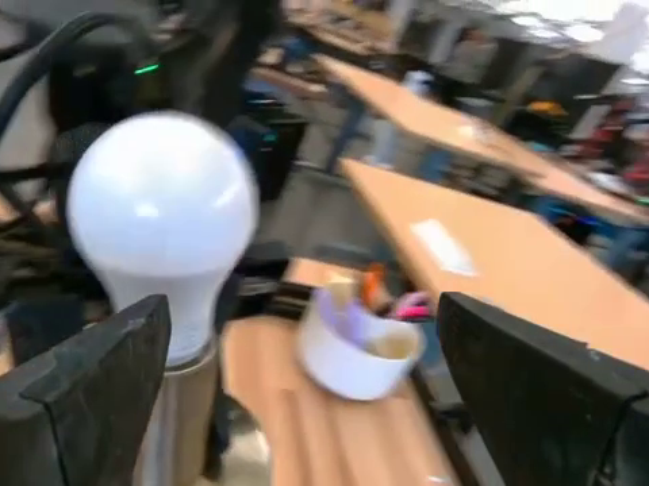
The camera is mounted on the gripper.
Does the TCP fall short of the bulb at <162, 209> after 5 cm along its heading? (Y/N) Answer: N
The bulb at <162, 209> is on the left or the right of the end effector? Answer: left
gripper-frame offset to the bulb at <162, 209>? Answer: 3.9 cm to the left, 2.1 cm up, 2.4 cm forward
